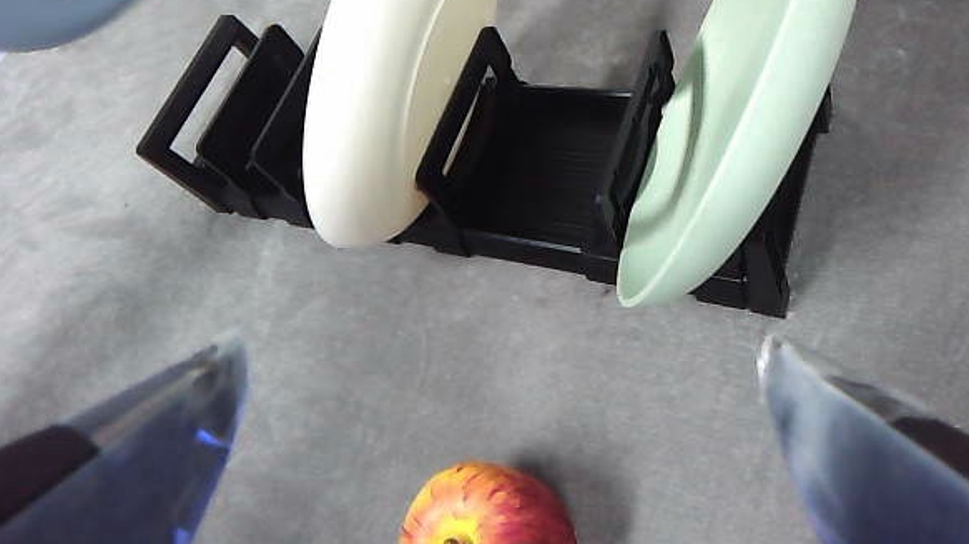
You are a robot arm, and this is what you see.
Required end-effector translation to the apple seen at (486, 533), in centimetres? Positive means right and up and forward.
[-0.9, -15.2, 11.4]
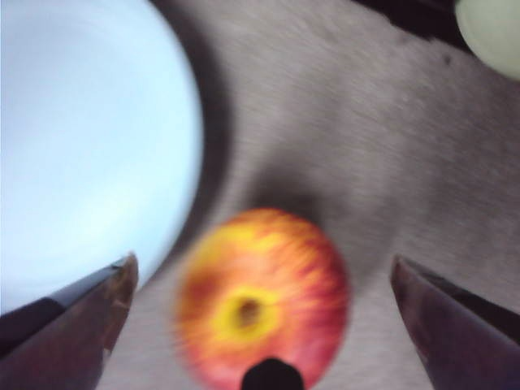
Required end-effector translation to the apple, in centimetres? Positive means right and up and forward.
[-0.1, -0.9, -0.8]
